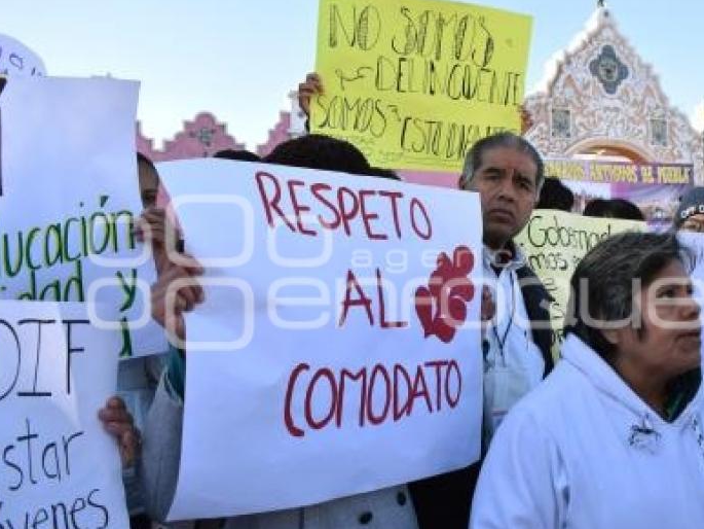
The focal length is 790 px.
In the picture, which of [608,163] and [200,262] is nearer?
[200,262]

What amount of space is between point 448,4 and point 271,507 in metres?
2.39

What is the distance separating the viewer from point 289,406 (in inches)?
68.2

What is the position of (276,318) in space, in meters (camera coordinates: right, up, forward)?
(-0.16, -0.12, 1.74)

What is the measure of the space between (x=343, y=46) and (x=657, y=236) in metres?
1.62

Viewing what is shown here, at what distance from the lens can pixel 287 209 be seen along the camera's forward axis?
1.81 m

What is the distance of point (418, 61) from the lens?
3.31 metres

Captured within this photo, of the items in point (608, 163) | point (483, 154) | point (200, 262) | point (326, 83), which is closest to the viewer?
point (200, 262)

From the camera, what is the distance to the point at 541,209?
3508 mm

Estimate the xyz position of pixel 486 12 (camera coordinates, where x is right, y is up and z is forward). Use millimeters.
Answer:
(579, 1081, 3412)

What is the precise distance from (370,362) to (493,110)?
186 cm

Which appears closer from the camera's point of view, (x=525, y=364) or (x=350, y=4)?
(x=525, y=364)

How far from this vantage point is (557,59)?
657 inches

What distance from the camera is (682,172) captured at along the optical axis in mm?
16800

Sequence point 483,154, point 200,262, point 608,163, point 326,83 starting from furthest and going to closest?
point 608,163 → point 326,83 → point 483,154 → point 200,262

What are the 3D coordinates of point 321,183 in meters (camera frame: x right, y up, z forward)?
(-0.07, 0.19, 1.89)

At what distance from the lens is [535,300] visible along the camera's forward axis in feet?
7.88

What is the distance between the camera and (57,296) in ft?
5.92

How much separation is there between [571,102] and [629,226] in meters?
13.6

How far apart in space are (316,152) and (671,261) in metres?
0.93

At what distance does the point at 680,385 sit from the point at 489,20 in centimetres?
201

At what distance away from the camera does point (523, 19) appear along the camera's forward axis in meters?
3.48

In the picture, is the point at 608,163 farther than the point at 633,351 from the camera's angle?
Yes
